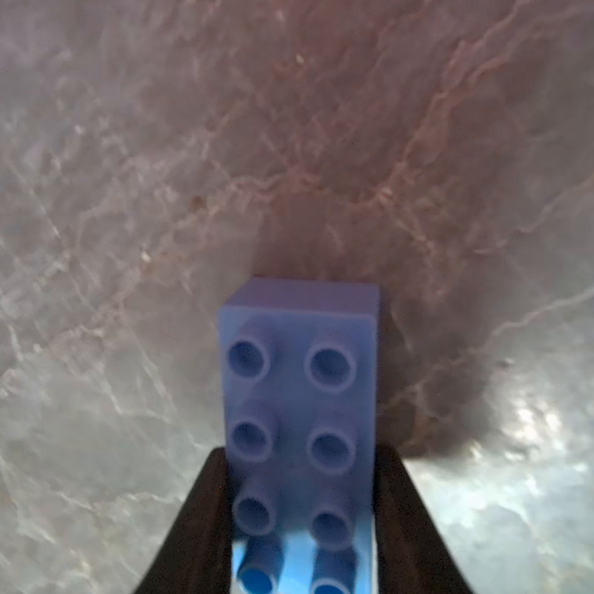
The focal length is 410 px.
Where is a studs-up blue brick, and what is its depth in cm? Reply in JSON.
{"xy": [297, 331], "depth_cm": 7.9}
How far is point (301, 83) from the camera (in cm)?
8.8
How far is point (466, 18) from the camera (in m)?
0.079
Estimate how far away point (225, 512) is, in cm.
8.1
